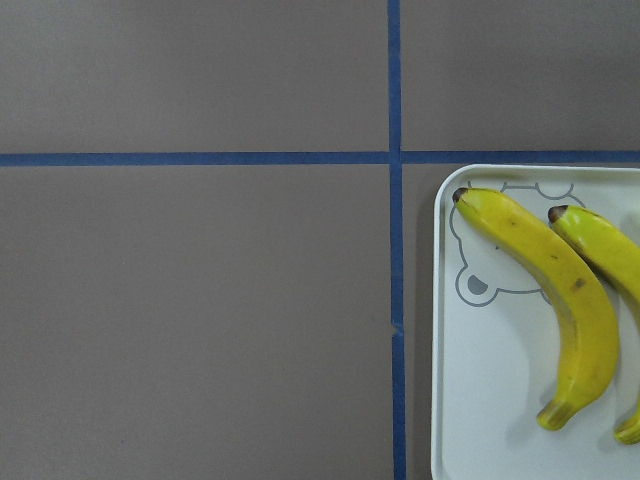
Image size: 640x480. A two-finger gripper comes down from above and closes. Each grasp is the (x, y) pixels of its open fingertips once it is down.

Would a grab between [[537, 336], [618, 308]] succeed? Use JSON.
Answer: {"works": true}

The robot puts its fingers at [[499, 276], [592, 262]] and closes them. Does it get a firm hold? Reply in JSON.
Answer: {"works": false, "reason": "blocked"}

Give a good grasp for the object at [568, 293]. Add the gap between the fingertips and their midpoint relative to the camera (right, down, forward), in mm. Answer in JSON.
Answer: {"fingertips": [[538, 331], [615, 305]], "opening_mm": 65, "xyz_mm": [200, 59, 362]}

